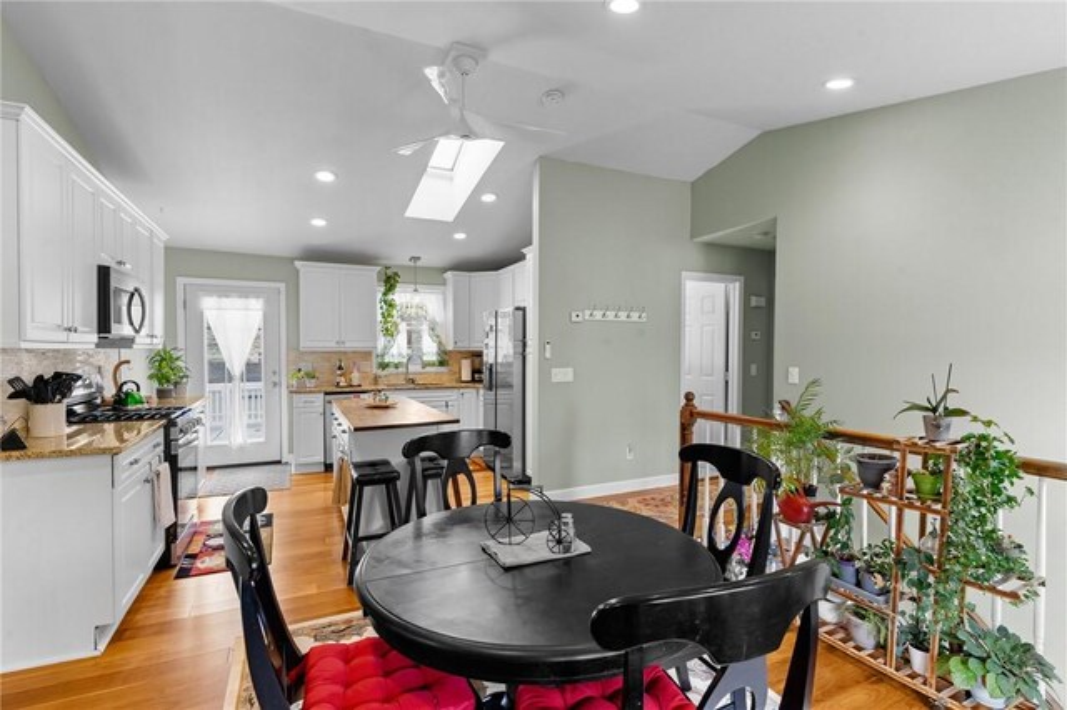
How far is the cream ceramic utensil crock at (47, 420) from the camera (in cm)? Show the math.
Opposite edges: (27, 422), (67, 422)
True size ≈ 20.0 cm
Size in pixels = 67 − 27 = 40 px
Focal length ≈ 520 px
Depth = focal length × true size / size in pixels = 520 × 20.0 / 40 = 260.0 cm
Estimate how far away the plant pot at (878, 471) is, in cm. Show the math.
Opposite edges: (854, 462), (897, 462)
True size ≈ 20.7 cm
Size in pixels = 897 − 854 = 43 px
Depth = focal length × true size / size in pixels = 520 × 20.7 / 43 = 250.3 cm
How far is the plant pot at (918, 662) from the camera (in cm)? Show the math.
Opposite edges: (908, 645), (927, 676)
True size ≈ 15.3 cm
Size in pixels = √((927 − 908)² + (676 − 645)²) = 36 px
Depth = focal length × true size / size in pixels = 520 × 15.3 / 36 = 221.0 cm
